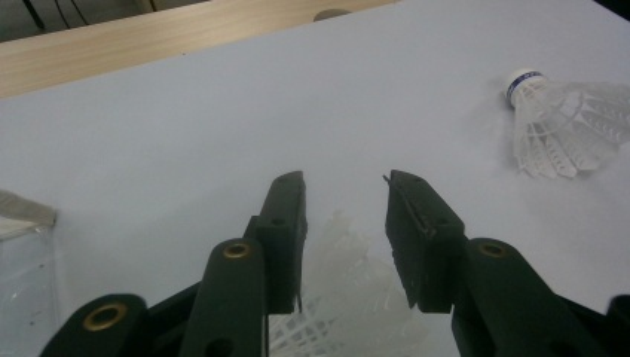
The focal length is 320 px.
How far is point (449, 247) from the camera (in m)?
0.073
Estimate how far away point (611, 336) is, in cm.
5.7
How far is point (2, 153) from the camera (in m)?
0.188
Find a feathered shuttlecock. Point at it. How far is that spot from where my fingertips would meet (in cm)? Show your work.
Where the fingertips would meet: pixel (342, 200), depth ~ 11.4 cm
Feathered shuttlecock: pixel (571, 125), depth ~ 20.7 cm
Forward = object depth - fingertip depth = 20.7 - 11.4 = 9.3 cm
Right of the fingertips ~ 15.6 cm
Down from the fingertips ~ -4.2 cm
Distance = sqrt(forward**2 + right**2 + down**2) = sqrt(9.3**2 + 15.6**2 + (-4.2)**2) = 18.6 cm
